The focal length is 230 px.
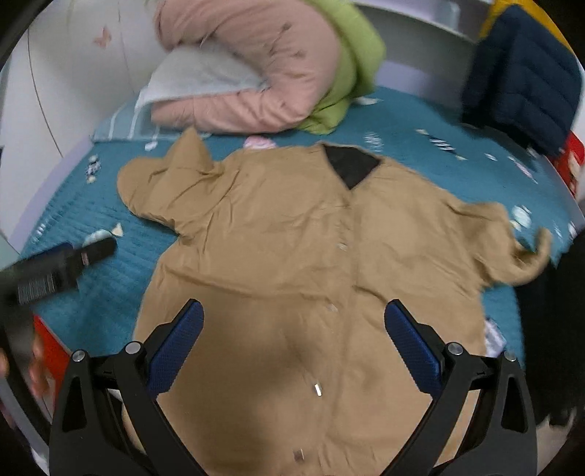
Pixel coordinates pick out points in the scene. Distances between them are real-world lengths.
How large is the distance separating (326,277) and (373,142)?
1.343ft

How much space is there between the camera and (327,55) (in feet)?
1.196

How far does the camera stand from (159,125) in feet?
1.558

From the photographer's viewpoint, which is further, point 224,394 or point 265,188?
point 265,188

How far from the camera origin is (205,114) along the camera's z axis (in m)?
0.443

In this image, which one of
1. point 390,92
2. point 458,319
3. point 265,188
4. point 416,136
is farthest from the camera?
point 390,92

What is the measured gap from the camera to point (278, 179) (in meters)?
0.372

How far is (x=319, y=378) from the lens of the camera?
0.203m

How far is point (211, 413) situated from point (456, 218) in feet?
1.573

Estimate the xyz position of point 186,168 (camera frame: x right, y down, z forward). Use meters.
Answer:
(-0.176, -0.117, 0.326)

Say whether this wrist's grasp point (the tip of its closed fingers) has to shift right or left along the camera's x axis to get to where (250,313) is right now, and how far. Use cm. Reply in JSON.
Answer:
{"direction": "left", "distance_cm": 5.0}

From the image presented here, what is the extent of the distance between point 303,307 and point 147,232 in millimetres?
298

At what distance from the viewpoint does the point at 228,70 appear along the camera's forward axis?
15.77 inches

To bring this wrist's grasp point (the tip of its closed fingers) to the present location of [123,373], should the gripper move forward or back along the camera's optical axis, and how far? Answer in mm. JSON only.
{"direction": "back", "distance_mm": 79}

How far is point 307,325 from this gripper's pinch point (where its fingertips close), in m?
0.120

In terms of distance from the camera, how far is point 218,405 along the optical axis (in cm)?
17.8

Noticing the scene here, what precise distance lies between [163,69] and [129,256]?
1.613ft

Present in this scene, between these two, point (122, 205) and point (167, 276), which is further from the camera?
point (122, 205)

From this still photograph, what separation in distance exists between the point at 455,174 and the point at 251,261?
21.28 inches

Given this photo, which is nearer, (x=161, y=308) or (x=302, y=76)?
(x=161, y=308)

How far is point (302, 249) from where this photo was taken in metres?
0.292

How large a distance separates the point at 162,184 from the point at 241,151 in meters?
0.183

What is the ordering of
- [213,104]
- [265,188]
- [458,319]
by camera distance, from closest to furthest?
[458,319], [265,188], [213,104]

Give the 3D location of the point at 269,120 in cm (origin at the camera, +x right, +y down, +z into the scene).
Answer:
(-5.3, -25.8, 43.9)

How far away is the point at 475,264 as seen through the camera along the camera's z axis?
10.33 inches

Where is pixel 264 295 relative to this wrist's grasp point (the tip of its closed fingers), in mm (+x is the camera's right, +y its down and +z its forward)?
(-35, 27, 119)

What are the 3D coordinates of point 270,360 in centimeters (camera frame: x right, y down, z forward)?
(-2.5, 12.7, 21.1)
